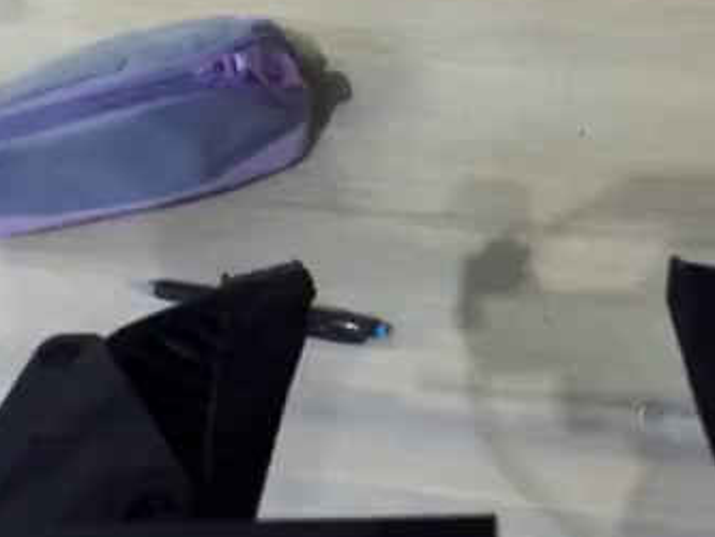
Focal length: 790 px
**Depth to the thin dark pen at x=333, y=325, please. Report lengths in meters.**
It's 0.439 m away.

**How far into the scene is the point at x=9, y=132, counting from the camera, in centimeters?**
The point at x=9, y=132 sits about 37.7 cm away.

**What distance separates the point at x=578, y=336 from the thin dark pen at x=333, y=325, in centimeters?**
The distance is about 13.3 cm.

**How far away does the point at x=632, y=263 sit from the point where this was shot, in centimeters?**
About 40.2 cm from the camera.

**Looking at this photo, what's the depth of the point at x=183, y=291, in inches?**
Roughly 18.2 in.

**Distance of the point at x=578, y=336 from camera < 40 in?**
Yes

